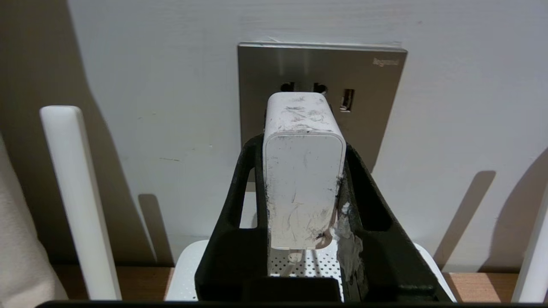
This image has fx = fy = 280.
<question>the camera and point [518, 29] less than 0.3 m apart? Reply YES or NO.</question>
<answer>YES.</answer>
<question>What's the range from the camera to the grey wall socket at [376, 85]? Answer in m. Digits only.</question>
<answer>0.153</answer>
<question>Depth to point [533, 158], please. Answer in m. Digits only.</question>
<answer>0.192</answer>
<question>Of the two, point [389, 20] and point [31, 102], which is closest to the camera?</question>
<answer>point [389, 20]</answer>
<question>which one is more distant point [261, 122] or point [379, 173]</question>
<answer>point [379, 173]</answer>
<question>From where this photo was taken, how far away is point [4, 82]? Answer in m. Digits only.</question>
<answer>0.163</answer>
